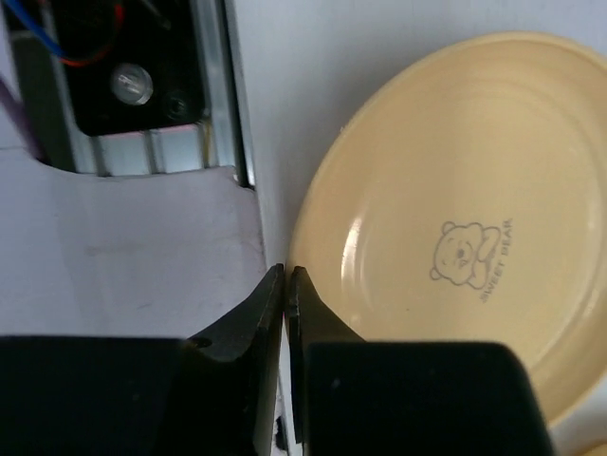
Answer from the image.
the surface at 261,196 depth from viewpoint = 20.5 cm
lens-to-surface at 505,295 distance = 19.7 cm
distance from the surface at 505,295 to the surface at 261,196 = 14.2 cm
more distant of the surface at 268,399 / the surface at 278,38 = The surface at 278,38
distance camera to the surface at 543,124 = 17.0 cm
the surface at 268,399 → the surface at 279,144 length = 14.0 cm
